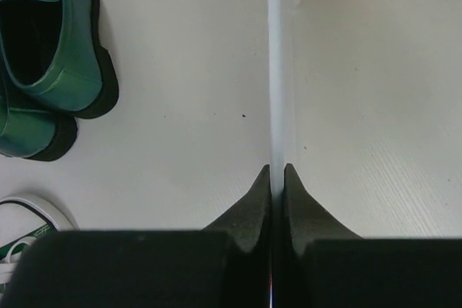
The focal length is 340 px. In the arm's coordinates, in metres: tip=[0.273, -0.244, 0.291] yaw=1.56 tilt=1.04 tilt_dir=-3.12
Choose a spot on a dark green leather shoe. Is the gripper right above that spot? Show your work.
Dark green leather shoe: pixel (58, 62)
Spot straight below the gripper: (291, 179)
Error right in the image ≈ -0.243 m
Error up in the image ≈ 0.121 m
Image right, in the arm's axes = (cos(yaw), sin(yaw)) = (cos(1.56), sin(1.56)) = (0.011, 1.000)
Image up, in the arm's axes = (-sin(yaw), cos(yaw)) = (-1.000, 0.011)
Move = error right × image right + error up × image up = -0.243 × (0.011, 1.000) + 0.121 × (-1.000, 0.011) = (-0.124, -0.242) m
Goal = tip + move = (0.273, -0.244) + (-0.124, -0.242) = (0.149, -0.486) m
Length of the move = √((-0.124)² + (-0.242)²) = 0.272 m
Lined up (within 0.02 m)? 0.272 ≥ 0.02, so no
